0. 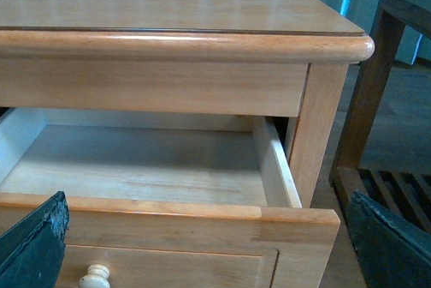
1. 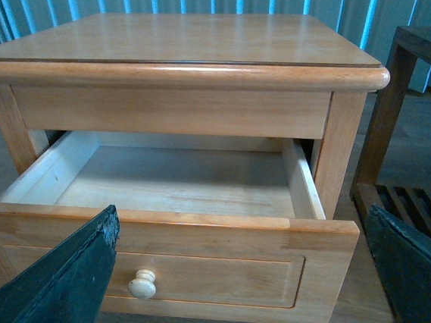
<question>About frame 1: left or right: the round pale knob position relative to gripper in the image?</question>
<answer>left</answer>
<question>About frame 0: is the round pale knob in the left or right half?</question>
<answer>left</answer>
